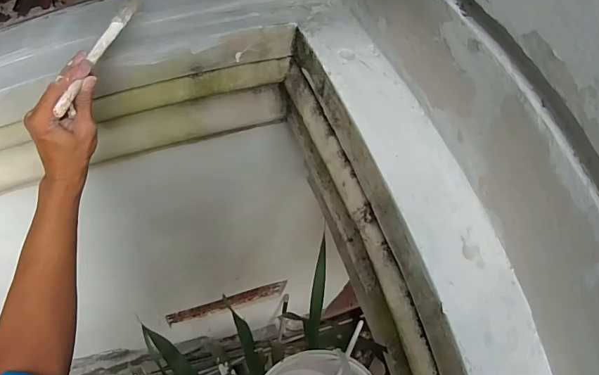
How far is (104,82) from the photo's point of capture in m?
0.548

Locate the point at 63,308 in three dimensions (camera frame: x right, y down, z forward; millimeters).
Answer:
(-230, 122, 370)

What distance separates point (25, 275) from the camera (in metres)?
0.354

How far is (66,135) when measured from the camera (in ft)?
1.236

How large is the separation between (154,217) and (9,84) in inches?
24.46

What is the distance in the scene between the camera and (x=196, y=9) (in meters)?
0.563

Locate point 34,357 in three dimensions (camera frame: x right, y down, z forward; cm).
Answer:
(-24.2, 16.3, 32.7)

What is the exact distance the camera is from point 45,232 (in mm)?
375

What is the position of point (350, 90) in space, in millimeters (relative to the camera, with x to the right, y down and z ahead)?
(69, -123, 549)

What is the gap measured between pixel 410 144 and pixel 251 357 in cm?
65.7

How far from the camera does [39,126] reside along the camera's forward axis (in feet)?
1.186

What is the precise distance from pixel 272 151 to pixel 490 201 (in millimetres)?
581

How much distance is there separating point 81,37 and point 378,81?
40.4 cm

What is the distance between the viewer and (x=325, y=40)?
59.2cm

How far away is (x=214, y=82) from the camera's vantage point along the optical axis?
646mm

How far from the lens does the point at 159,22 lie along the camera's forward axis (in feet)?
1.821
